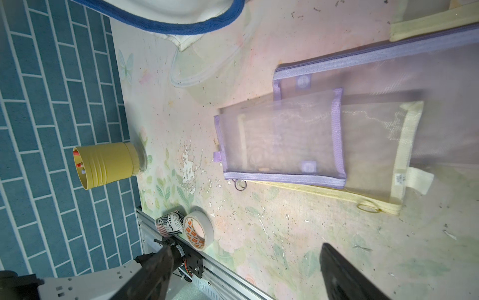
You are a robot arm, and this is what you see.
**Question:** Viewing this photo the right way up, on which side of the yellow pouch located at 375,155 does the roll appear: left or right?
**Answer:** left

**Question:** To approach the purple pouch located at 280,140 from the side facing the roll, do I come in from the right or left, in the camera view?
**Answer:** left

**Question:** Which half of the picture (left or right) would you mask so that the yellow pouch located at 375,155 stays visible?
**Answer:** left

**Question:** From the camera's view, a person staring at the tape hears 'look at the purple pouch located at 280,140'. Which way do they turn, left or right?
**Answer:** right

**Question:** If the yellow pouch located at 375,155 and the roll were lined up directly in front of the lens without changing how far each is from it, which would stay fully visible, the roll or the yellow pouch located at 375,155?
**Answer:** the yellow pouch

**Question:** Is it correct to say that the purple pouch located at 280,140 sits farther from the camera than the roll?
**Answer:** no

